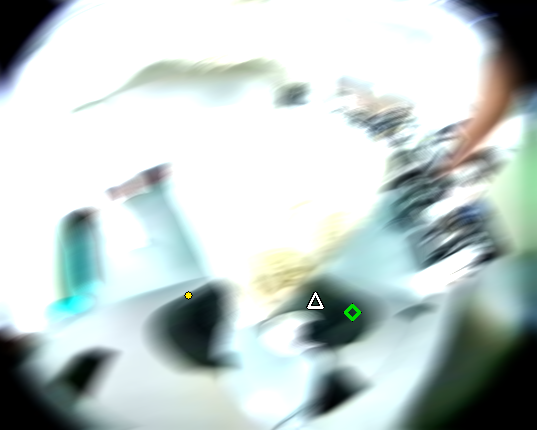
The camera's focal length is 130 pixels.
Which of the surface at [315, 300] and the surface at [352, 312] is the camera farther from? the surface at [315, 300]
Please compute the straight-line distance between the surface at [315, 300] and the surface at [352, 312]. approx. 1.0 inches
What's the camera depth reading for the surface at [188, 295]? approx. 1.8 inches
